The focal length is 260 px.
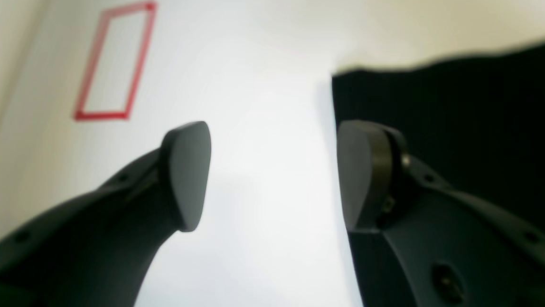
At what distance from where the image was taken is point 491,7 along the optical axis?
0.204 m

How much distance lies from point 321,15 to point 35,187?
382 millimetres

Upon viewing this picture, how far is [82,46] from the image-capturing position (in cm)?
36.7

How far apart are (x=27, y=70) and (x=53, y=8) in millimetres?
120

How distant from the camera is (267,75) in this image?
261mm

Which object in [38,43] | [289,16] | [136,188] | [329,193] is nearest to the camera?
[136,188]

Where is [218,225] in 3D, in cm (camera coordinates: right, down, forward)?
(-4.7, 6.3, 22.7)

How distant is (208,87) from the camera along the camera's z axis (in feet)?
0.910

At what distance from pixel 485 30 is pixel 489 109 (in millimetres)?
70

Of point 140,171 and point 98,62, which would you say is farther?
point 98,62

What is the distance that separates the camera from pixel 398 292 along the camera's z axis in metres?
0.163

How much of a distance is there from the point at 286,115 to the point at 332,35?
0.093 m

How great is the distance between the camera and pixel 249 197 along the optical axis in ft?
0.736

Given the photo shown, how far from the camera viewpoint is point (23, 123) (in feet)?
1.171

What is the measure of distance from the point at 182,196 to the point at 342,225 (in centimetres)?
13.9

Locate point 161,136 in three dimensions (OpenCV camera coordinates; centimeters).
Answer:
(-11.6, -1.8, 27.5)

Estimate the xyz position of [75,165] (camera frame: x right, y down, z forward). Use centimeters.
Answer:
(-22.5, 1.3, 30.0)

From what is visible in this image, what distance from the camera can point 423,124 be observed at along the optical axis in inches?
7.64

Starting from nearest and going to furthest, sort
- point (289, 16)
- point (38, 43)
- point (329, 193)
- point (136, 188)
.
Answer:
1. point (136, 188)
2. point (329, 193)
3. point (289, 16)
4. point (38, 43)

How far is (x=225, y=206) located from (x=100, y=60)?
10.66 inches

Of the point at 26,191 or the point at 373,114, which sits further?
the point at 26,191

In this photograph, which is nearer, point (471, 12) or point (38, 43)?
point (471, 12)

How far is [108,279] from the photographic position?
65 mm
